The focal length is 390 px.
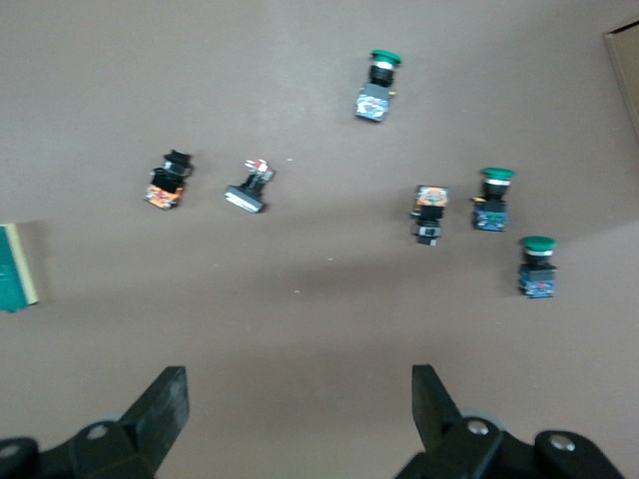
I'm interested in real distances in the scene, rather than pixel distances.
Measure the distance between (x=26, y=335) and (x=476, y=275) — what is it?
26.75 inches

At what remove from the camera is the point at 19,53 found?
49.6 cm

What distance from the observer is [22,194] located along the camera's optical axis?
0.538m

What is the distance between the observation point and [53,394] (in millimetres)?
612

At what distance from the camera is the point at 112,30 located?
0.485 m

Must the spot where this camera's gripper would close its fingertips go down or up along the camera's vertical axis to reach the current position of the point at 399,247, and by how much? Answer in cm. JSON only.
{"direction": "up", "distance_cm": 5.0}

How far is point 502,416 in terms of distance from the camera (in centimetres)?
58.5

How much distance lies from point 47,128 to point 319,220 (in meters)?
0.386

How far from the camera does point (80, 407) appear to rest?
615 millimetres

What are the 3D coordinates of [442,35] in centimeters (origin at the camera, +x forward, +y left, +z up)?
(47.0, -14.8, 25.2)

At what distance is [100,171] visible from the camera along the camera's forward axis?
0.526 metres

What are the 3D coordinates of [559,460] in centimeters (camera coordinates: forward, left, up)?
(9.1, -5.6, -5.2)

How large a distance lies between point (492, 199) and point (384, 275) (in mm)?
173

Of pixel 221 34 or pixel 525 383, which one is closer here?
pixel 221 34

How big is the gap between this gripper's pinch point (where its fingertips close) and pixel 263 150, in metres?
0.396

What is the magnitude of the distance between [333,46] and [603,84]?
1.106ft

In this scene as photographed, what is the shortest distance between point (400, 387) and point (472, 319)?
5.84 inches

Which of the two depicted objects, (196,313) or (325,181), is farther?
(196,313)

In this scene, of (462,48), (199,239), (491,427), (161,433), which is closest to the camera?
(491,427)

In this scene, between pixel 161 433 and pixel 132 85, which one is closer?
pixel 161 433

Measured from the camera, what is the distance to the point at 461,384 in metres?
0.575

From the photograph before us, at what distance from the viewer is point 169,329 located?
57.6 cm

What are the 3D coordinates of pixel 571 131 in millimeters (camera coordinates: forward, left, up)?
(488, -318, 140)

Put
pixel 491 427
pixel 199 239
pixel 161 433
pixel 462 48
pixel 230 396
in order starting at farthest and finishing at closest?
pixel 230 396, pixel 199 239, pixel 462 48, pixel 161 433, pixel 491 427

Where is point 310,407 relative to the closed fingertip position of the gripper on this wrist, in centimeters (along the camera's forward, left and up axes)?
(43.2, 0.8, -19.8)

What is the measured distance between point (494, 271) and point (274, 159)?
0.339 meters

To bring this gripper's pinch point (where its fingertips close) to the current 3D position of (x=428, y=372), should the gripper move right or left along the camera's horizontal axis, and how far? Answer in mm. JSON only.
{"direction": "right", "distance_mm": 49}
